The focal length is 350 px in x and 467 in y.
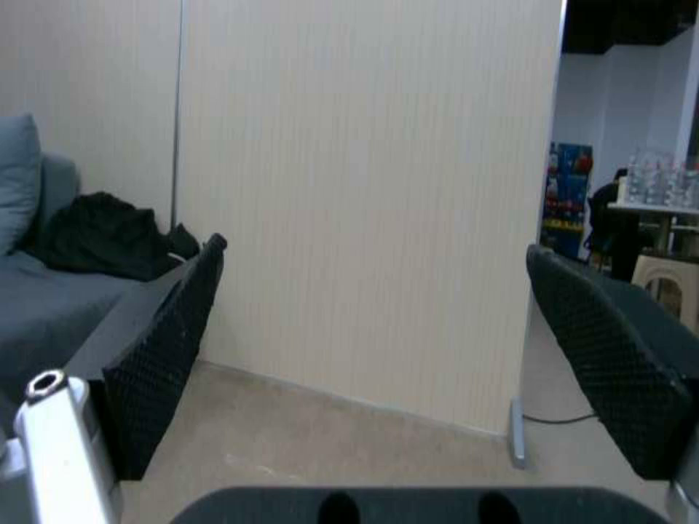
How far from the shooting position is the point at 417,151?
3.833 ft

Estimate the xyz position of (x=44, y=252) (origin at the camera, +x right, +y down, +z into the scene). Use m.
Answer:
(-0.984, -0.026, 1.134)

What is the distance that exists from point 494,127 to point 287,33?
0.724m

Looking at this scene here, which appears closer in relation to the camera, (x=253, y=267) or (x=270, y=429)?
(x=270, y=429)

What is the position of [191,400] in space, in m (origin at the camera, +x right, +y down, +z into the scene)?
(-0.512, 0.329, 1.145)

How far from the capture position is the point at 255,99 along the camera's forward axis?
1252 mm

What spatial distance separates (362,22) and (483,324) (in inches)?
32.98

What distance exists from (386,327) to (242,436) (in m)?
0.521

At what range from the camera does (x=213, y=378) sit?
1.282 m

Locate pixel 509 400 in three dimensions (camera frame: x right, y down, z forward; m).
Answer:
(0.517, 0.338, 1.178)

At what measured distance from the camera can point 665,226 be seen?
2764 millimetres

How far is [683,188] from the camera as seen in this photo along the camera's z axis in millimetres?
2635

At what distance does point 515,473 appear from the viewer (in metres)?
1.034

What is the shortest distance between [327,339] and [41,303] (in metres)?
0.790

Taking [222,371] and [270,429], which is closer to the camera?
[270,429]

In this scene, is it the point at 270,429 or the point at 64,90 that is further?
the point at 64,90

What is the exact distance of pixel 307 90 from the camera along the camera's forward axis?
1.217m

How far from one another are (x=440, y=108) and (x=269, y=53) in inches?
23.48

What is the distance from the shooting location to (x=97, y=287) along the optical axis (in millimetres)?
983

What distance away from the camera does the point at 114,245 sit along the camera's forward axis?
1.175 meters

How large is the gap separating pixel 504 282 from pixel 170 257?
1.127m
